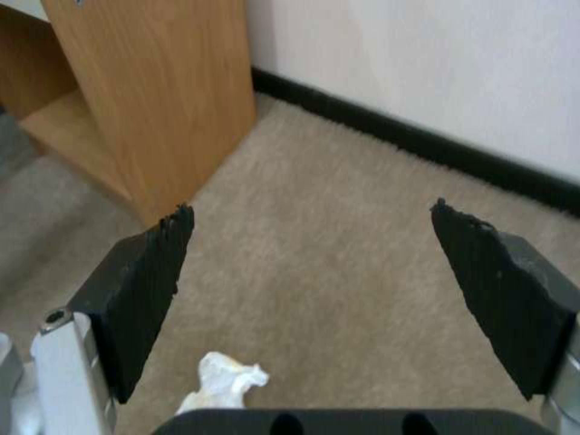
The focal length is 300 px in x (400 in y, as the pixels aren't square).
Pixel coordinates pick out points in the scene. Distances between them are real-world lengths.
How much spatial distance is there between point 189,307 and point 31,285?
0.281 metres

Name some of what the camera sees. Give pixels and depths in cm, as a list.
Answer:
- tissue (224, 382): 36.6 cm

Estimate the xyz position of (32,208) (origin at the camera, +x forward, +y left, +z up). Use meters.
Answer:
(0.579, 0.512, 0.014)

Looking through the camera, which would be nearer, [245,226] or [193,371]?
[193,371]

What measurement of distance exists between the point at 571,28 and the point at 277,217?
45.0 centimetres

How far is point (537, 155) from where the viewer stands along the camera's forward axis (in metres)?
0.466

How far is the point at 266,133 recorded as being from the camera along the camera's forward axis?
2.149 ft

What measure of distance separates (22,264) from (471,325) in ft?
2.365

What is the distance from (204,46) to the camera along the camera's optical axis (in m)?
0.497

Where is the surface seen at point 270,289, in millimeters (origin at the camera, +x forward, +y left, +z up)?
(446, 29, -82)

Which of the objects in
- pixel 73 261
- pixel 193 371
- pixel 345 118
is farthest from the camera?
pixel 345 118

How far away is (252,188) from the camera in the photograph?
56.8 centimetres

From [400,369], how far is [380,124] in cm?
36.6

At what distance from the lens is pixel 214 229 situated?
1.702 feet

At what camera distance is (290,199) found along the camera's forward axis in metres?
0.545

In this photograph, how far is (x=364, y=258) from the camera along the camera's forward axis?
0.464 metres

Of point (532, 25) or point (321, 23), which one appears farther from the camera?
point (321, 23)

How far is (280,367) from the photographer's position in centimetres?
38.3
